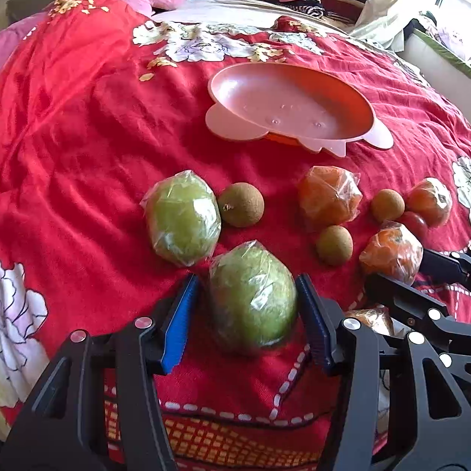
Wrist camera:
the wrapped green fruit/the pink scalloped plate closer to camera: The wrapped green fruit.
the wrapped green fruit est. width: 40 mm.
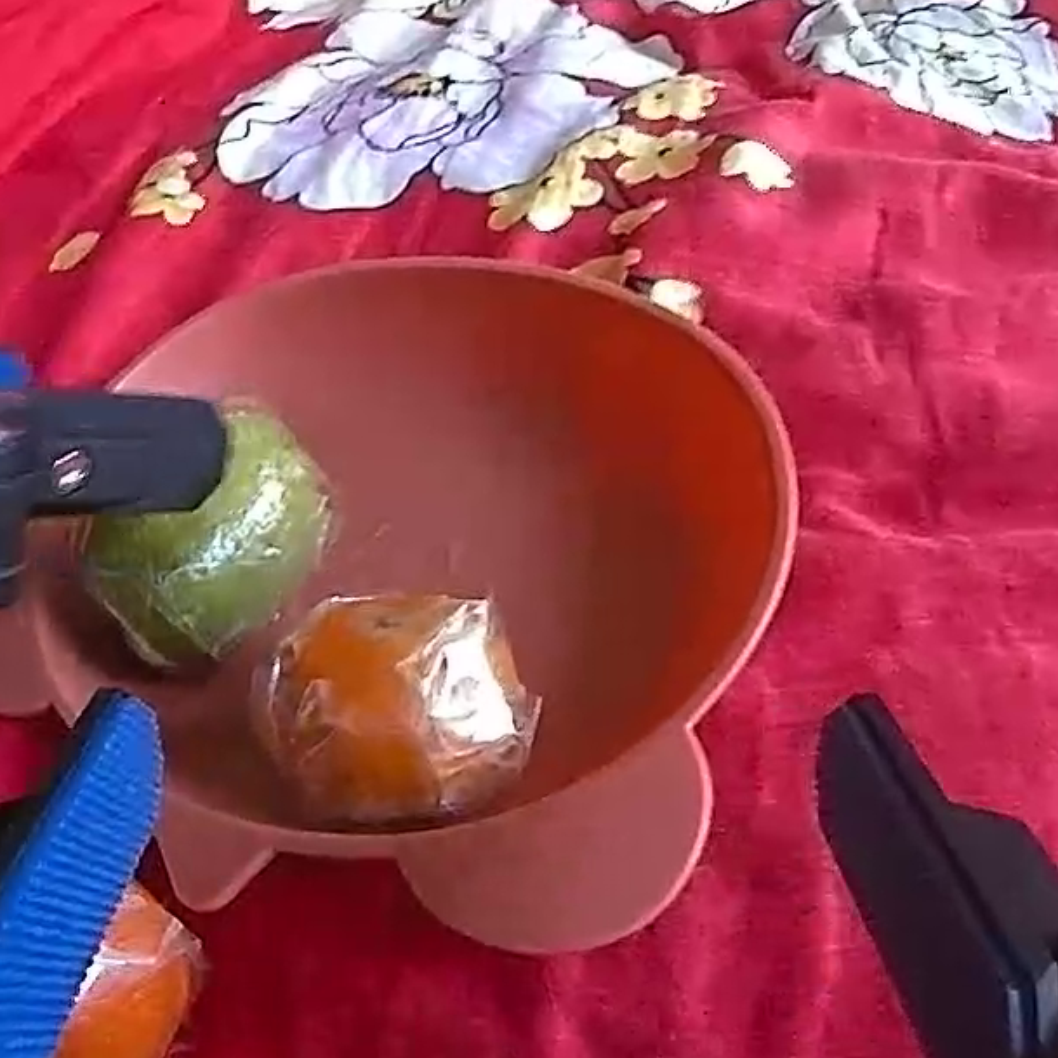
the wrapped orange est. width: 44 mm.
